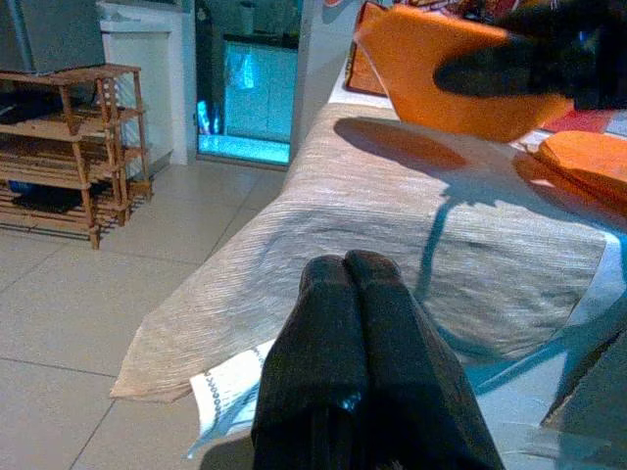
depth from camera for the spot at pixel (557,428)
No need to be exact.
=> It's 12 inches away.
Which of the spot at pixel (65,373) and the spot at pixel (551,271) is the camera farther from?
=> Farther: the spot at pixel (65,373)
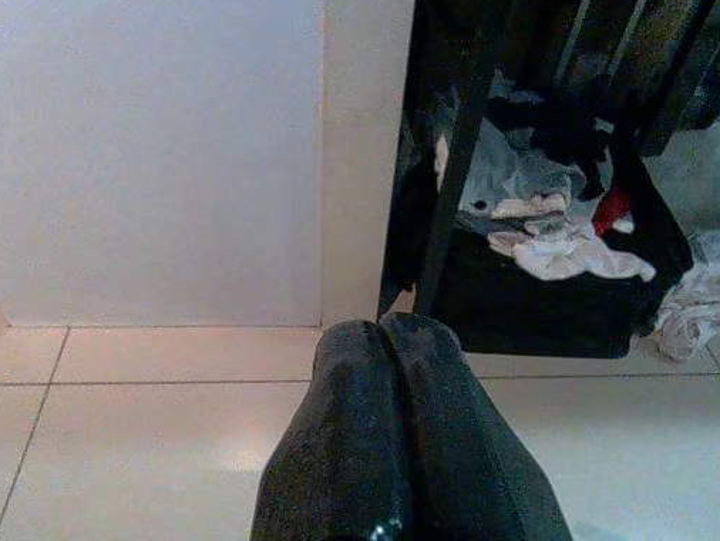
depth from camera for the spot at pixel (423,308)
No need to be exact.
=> It's 33 inches away.
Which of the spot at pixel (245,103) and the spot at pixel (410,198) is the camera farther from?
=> Farther: the spot at pixel (410,198)
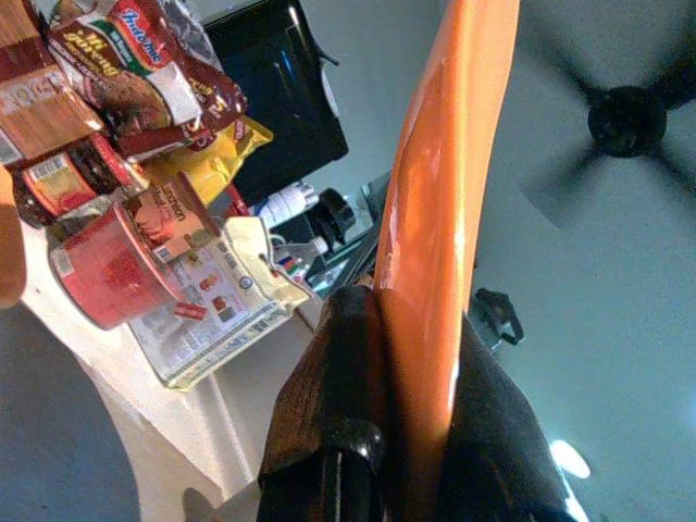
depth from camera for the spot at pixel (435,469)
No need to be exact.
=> It's 2 inches away.
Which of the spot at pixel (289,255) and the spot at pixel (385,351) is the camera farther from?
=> Farther: the spot at pixel (289,255)
